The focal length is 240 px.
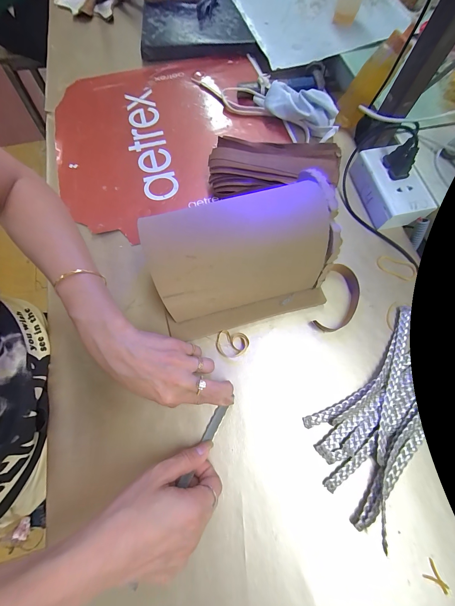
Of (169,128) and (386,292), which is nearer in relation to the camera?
(386,292)

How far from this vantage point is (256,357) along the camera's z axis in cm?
29.9

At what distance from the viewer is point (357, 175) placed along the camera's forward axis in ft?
1.226

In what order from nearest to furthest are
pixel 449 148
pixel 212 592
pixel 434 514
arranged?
pixel 212 592 → pixel 434 514 → pixel 449 148

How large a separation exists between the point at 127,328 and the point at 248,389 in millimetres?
158

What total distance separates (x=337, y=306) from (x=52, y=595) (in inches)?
14.49

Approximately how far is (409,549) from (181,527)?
0.767 ft

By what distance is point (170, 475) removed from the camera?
217mm

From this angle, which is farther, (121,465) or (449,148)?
(449,148)

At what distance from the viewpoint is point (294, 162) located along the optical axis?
13.32 inches

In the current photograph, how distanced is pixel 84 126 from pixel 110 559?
1.953 feet

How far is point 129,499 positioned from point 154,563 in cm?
5.1

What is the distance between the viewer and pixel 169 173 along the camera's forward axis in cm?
38.8

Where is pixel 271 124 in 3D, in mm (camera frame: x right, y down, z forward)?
(79, -320, 423)

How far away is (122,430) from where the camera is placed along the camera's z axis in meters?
0.270

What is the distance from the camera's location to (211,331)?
0.304 meters

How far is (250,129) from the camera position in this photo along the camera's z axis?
1.400 feet

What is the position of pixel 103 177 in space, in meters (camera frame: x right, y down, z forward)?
(-0.205, -0.208, 0.389)

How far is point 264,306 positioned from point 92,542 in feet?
0.864

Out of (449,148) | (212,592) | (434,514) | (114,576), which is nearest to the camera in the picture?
(114,576)

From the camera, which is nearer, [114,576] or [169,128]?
[114,576]

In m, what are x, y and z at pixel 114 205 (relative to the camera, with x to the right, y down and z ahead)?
(-0.180, -0.156, 0.375)

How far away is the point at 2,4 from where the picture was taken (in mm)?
711
